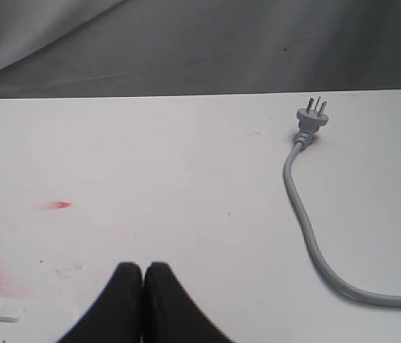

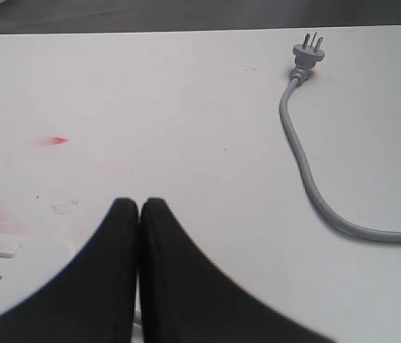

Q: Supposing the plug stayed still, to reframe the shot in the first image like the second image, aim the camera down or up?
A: down
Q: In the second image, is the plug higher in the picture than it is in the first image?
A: yes
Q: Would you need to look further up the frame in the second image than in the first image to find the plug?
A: yes
